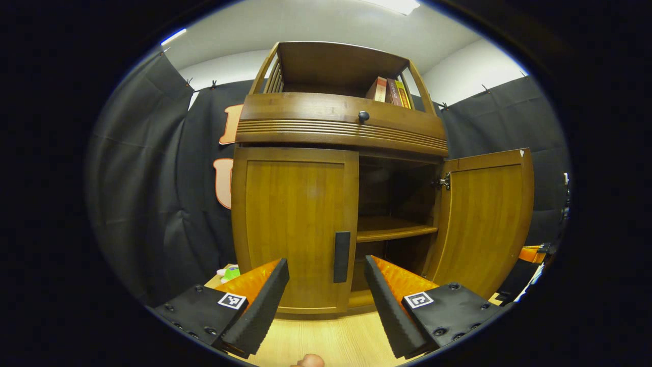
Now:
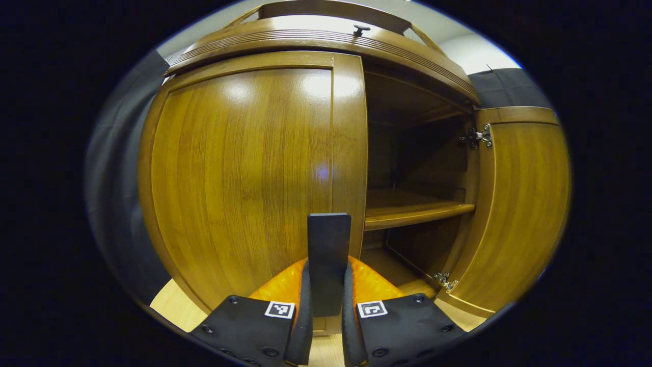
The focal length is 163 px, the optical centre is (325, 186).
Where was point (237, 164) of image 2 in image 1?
[304, 212]
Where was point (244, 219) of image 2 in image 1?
[305, 236]
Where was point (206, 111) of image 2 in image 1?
[284, 184]
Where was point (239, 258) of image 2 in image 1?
[299, 255]
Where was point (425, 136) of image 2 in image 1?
[410, 178]
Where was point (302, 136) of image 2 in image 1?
[333, 200]
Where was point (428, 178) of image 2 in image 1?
[412, 208]
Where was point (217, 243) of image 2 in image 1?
[289, 248]
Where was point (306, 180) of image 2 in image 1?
[334, 219]
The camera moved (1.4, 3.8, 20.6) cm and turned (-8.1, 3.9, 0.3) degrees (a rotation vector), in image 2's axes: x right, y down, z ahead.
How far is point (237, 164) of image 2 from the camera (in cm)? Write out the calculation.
In image 1: (304, 212)
Lens distortion: too large to triangulate
Depth by eye ≈ 13.6 cm
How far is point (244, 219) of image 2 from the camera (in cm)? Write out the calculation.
In image 1: (305, 236)
Lens distortion: too large to triangulate
Depth by eye ≈ 14.4 cm
